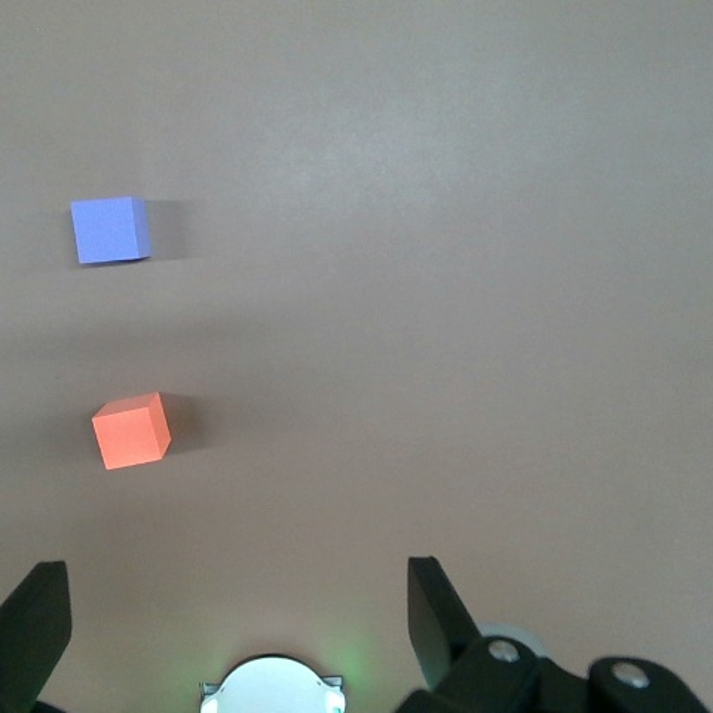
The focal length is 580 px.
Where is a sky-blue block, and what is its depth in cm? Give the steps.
Position in the image: (110, 223)
Opposite edges: (75, 233), (147, 226)
Size in the image = √((147 - 75)² + (233 - 226)²) = 72 px
Real size ≈ 7.1 cm
Distance from the camera = focal length · real size / size in the image = 580 · 7.1 / 72 = 57.2 cm
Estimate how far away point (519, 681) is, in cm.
9.6
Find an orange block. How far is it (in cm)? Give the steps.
Position in the image: (132, 434)
Opposite edges: (96, 440), (166, 423)
Size in the image = √((166 - 96)² + (440 - 423)²) = 72 px
Real size ≈ 7.5 cm
Distance from the camera = focal length · real size / size in the image = 580 · 7.5 / 72 = 60.4 cm
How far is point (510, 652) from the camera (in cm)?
10.2
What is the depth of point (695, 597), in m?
0.72
